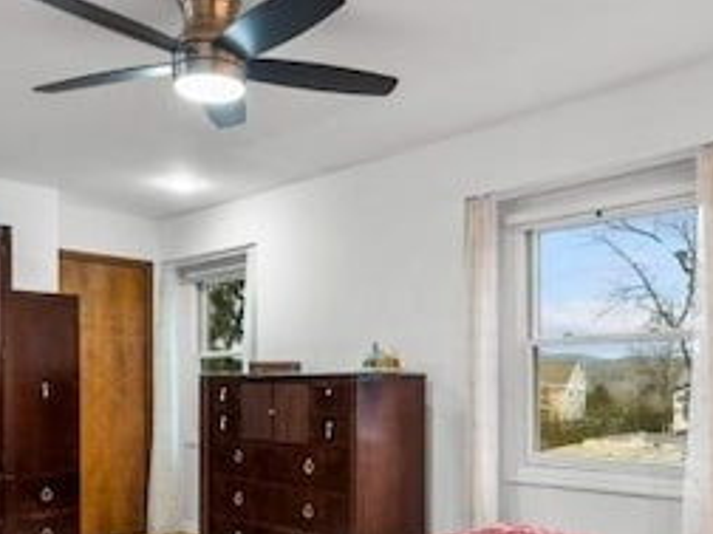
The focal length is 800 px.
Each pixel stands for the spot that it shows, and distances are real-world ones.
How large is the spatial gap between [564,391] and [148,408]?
3.26 meters

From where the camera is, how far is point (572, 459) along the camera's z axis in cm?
375

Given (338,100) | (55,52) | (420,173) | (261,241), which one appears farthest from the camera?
(261,241)

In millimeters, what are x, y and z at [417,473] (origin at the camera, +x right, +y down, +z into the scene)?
(317, 1089, 4042)

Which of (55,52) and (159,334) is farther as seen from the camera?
(159,334)

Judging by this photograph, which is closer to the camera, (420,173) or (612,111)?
(612,111)

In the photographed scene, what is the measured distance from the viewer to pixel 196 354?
19.6 feet

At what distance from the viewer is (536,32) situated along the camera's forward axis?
9.98ft

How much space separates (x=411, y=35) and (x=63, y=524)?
10.7ft

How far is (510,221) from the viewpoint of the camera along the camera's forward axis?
4097 mm

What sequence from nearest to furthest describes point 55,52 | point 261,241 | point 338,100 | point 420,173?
point 55,52 → point 338,100 → point 420,173 → point 261,241

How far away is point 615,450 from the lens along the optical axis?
3641 millimetres

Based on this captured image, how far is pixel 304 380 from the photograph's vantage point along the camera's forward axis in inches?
158

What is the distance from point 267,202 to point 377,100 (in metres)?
1.74

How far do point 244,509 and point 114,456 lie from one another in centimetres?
180

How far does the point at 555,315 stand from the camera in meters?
3.98

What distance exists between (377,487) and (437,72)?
1919 millimetres

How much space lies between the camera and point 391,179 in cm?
454

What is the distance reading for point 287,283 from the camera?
5.06 meters

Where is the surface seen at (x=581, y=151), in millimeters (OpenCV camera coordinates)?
(1004, -493, 3692)

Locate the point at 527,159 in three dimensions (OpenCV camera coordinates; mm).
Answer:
(808, -483, 3896)

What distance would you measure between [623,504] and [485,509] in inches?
25.7

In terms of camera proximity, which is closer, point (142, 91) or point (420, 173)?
point (142, 91)
